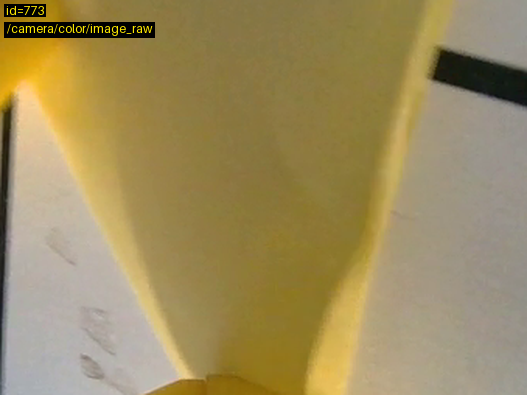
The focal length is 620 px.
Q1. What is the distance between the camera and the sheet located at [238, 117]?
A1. 3.4 in

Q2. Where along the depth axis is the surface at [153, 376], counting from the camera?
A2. 4.4 in

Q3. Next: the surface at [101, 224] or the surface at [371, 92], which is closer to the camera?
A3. the surface at [371, 92]

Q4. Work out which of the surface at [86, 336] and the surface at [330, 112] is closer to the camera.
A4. the surface at [330, 112]

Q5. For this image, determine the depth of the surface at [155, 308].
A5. 4.1 in

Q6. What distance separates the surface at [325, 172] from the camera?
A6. 3.3 in

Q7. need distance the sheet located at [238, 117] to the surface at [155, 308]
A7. 1.5 in

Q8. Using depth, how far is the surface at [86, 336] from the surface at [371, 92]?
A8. 2.9 in

